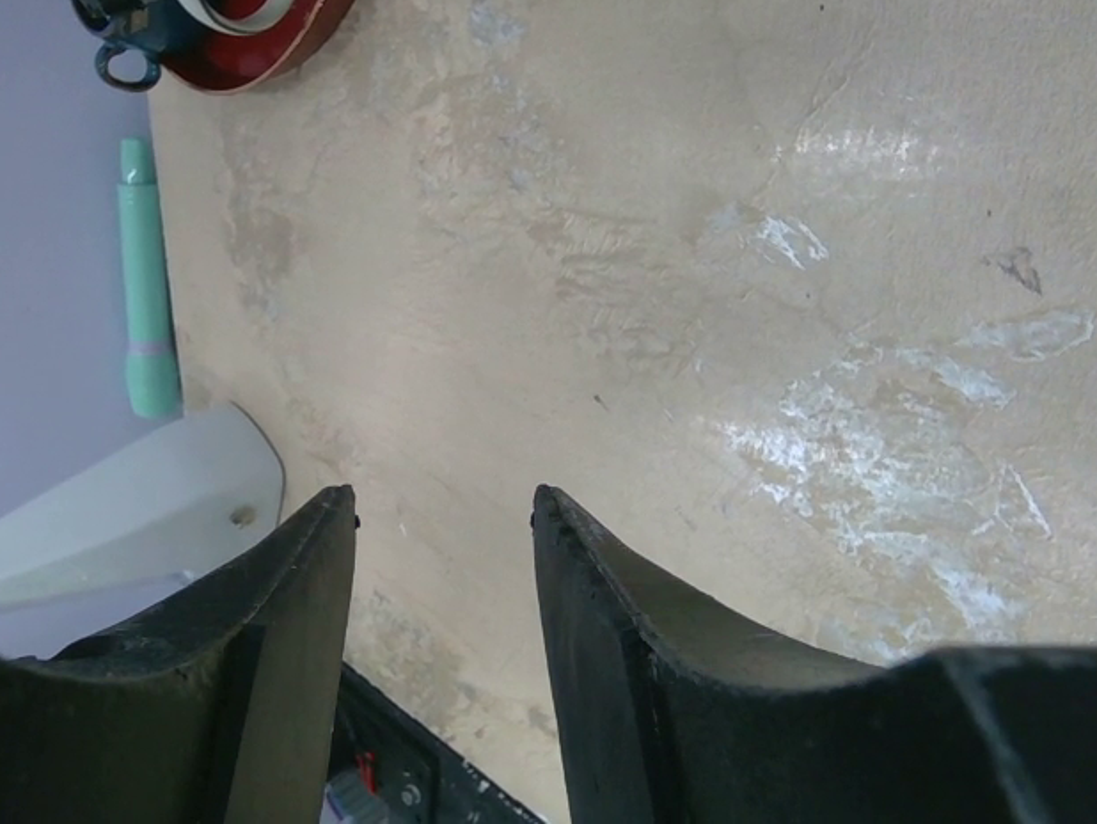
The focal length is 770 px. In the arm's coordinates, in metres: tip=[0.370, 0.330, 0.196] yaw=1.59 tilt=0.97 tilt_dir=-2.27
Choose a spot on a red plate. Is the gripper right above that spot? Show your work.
Red plate: pixel (229, 64)
Where the gripper would land: (820, 401)
Offset right in the picture: about -0.361 m
Offset up in the picture: about 0.155 m
Picture right, in the arm's axes = (cos(yaw), sin(yaw)) = (cos(1.59), sin(1.59)) = (-0.019, 1.000)
Picture up, in the arm's axes = (-sin(yaw), cos(yaw)) = (-1.000, -0.019)
Move = offset right * picture right + offset up * picture up = -0.361 * (-0.019, 1.000) + 0.155 * (-1.000, -0.019) = (-0.148, -0.364) m
Goal = tip + move = (0.370, 0.330) + (-0.148, -0.364) = (0.222, -0.034) m
Length of the move = sqrt((-0.148)^2 + (-0.364)^2) = 0.393 m
Lined up (within 0.02 m)? 0.393 >= 0.02, so no
